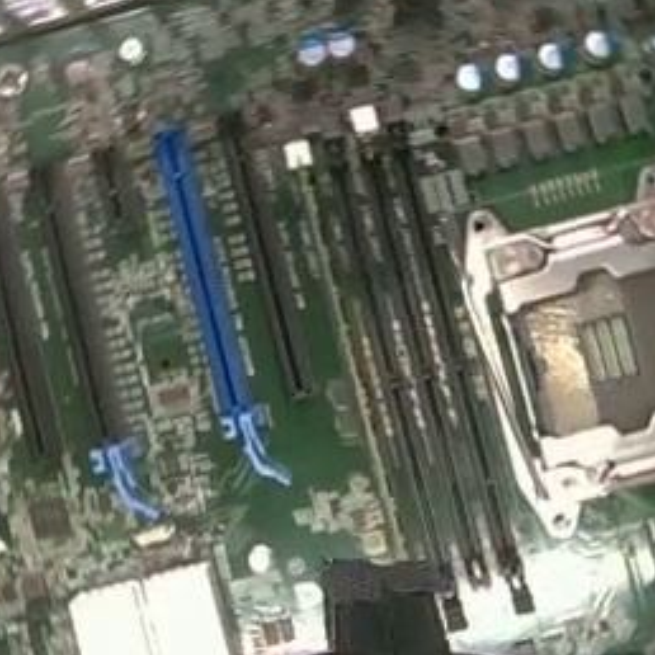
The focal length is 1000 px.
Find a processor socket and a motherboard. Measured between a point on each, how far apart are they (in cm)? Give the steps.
Processor socket: at (618, 354), depth ≈ 30.9 cm
Motherboard: at (453, 250), depth ≈ 31.2 cm
Difference in the image plane ≈ 6.0 cm
Depth difference = 31.2 − 30.9 = 0.3 cm
Straight-line distance = √(difference in the image plane² + depth difference²) = √(6.0² + 0.3²) = 6.0 cm
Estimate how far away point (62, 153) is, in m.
0.321
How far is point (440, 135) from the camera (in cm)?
31.6
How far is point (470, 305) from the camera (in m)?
0.299
